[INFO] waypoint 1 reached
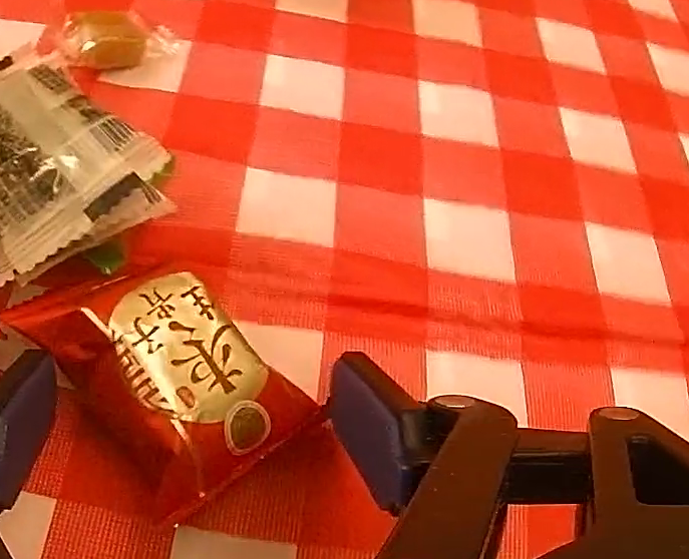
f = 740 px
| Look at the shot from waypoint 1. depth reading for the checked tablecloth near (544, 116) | 26 cm |
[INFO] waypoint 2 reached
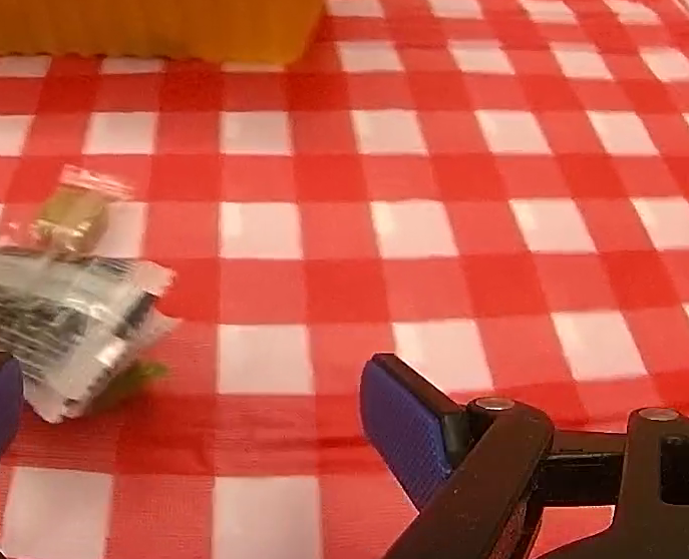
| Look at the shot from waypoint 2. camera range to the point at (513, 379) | 23 cm |
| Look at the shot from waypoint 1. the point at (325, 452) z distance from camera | 18 cm |
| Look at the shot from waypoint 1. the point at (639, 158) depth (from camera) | 26 cm |
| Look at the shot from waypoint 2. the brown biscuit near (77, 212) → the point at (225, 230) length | 5 cm |
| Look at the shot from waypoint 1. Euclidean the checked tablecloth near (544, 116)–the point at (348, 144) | 8 cm |
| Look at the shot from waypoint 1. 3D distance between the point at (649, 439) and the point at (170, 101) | 19 cm |
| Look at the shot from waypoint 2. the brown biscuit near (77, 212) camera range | 24 cm |
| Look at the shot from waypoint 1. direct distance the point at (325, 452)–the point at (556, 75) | 18 cm |
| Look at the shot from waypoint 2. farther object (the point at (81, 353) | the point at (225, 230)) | the point at (225, 230) |
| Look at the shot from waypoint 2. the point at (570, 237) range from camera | 27 cm |
